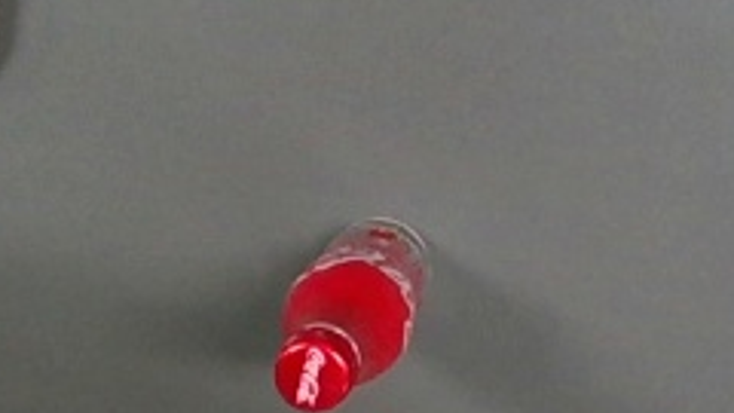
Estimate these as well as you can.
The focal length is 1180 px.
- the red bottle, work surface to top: 19cm
